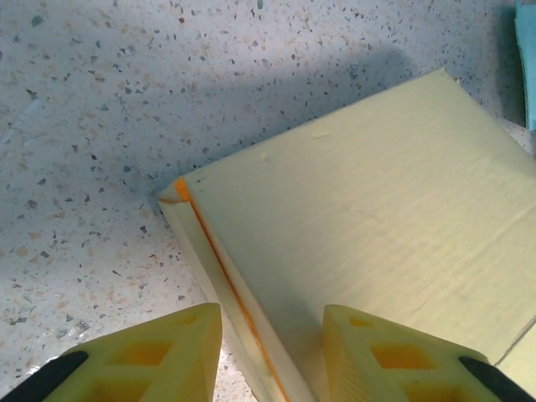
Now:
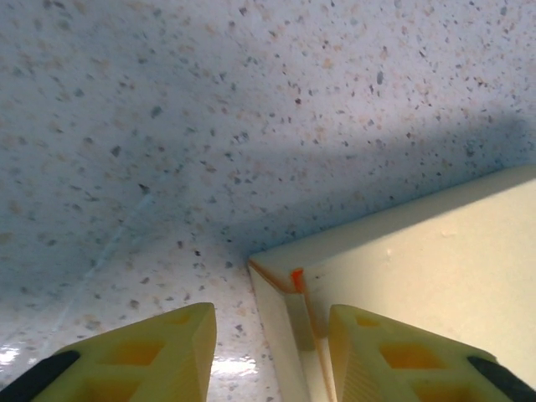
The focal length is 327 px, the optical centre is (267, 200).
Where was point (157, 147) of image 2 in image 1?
[41, 55]
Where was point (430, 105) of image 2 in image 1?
[311, 30]
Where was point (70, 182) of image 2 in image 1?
out of view
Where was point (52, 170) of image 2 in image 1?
out of view
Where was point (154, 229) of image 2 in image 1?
[47, 133]
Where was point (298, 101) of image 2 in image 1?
[182, 20]
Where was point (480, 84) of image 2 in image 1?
[356, 15]
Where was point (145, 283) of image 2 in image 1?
[42, 184]
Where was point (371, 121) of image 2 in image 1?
[255, 42]
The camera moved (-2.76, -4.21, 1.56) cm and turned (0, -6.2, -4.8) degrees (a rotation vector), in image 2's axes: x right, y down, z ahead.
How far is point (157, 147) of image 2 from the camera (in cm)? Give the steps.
Same point in image 1: (41, 55)
Lens distortion: small
Without the rotation = (41, 55) rotated by (0, 6.2, 4.8) degrees = (102, 48)
Disparity in y = 48 - 147 = -99 px
Pixels from centre = 48 - 200 = -152 px
Depth = (focal length * move down - pixels from centre * move ahead) / disparity = (327 * (-4.21) - (-152) * 1.56) / (-99) = (-1376.67 - (-237.12)) / (-99) = -1139.55 / (-99) = 11.5 cm
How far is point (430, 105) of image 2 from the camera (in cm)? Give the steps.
Same point in image 1: (311, 30)
Lens distortion: small
Without the rotation = (311, 30) rotated by (0, 6.2, 4.8) degrees = (362, 32)
Disparity in y = 32 - 105 = -73 px
Pixels from centre = 32 - 200 = -168 px
Depth = (focal length * move down - pixels from centre * move ahead) / disparity = (327 * (-4.21) - (-168) * 1.56) / (-73) = (-1376.67 - (-262.08)) / (-73) = -1114.59 / (-73) = 15.3 cm
